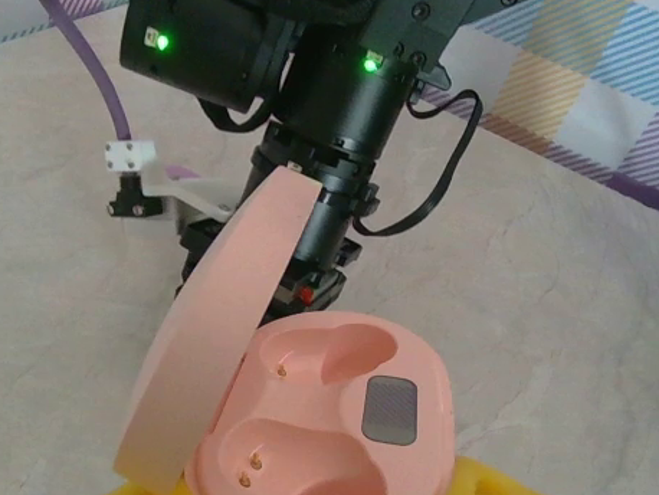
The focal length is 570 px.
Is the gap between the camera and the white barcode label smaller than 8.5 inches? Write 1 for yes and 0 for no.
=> No white barcode label in view, so I can't say.
Point 85,397: more than 5 inches from the lens or not? Write 1 for yes and 0 for no.
=> 1
What's farther from the viewpoint: the open case at pixel 328,491 or point 586,58?
=> point 586,58
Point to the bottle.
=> I can't spot any bottle.
Locate the grey rounded square with one point.
=> 393,407
